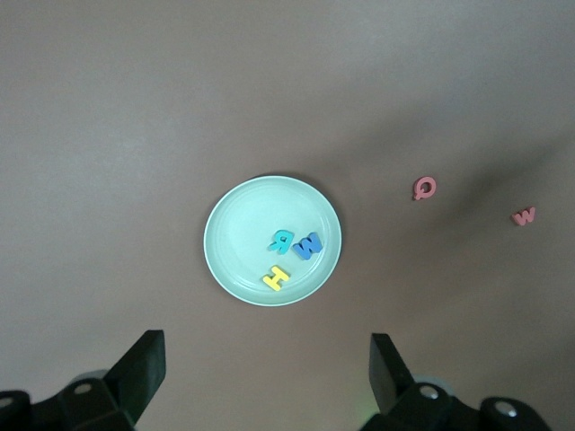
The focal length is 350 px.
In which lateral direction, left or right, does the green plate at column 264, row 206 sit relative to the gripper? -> Left
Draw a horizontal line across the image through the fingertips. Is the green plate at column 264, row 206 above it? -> Yes
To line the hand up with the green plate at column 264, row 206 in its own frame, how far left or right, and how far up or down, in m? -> 0.028 m to the left and 0.051 m up
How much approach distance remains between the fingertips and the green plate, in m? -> Approximately 0.352 m
